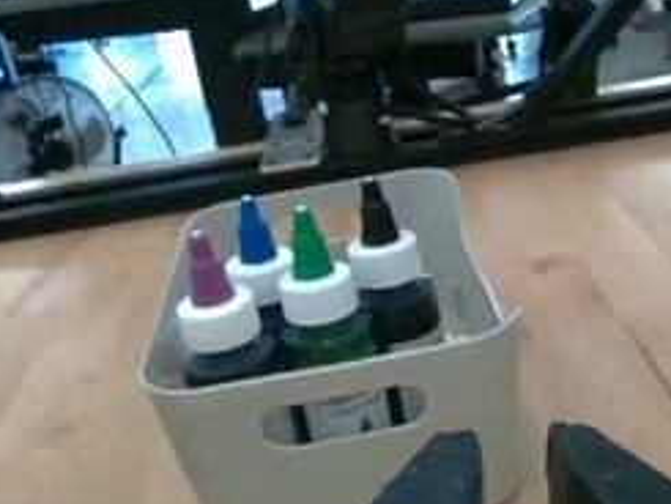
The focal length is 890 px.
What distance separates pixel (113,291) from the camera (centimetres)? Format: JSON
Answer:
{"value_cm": 63}
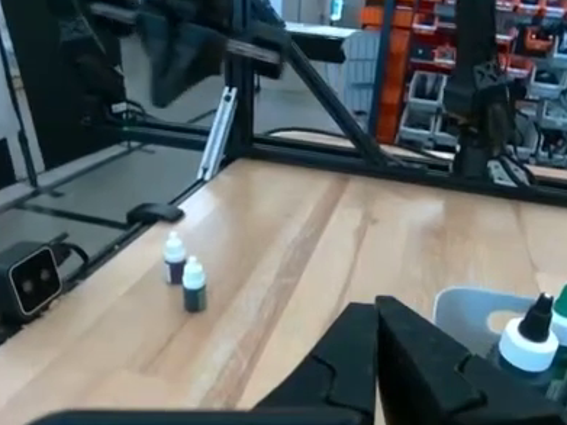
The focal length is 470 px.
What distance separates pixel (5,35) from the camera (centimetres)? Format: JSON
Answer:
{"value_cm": 231}
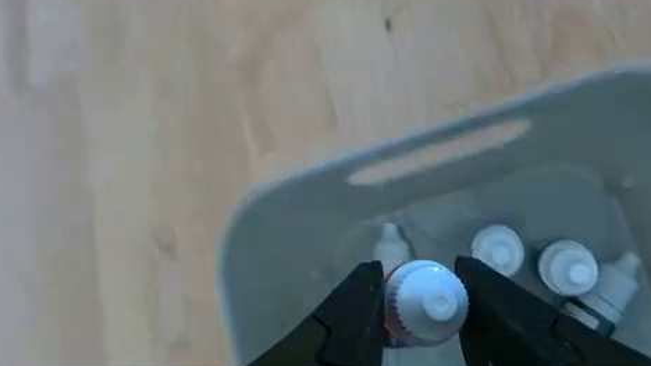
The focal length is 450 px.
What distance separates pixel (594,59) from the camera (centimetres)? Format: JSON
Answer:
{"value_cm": 17}
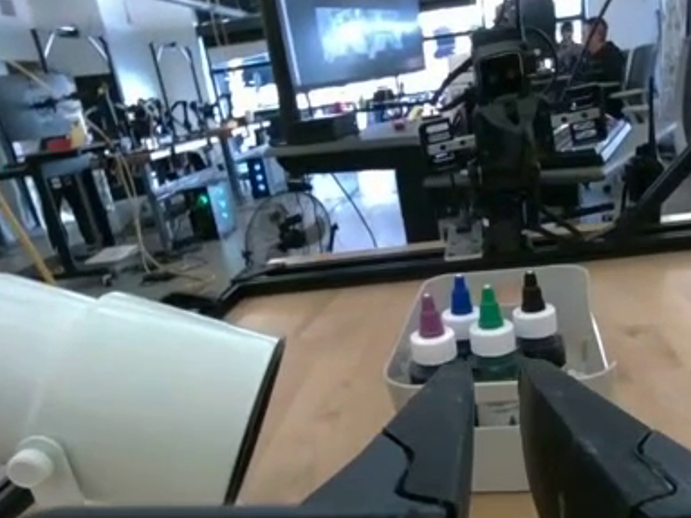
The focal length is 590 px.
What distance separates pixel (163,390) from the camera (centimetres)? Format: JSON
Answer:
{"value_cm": 29}
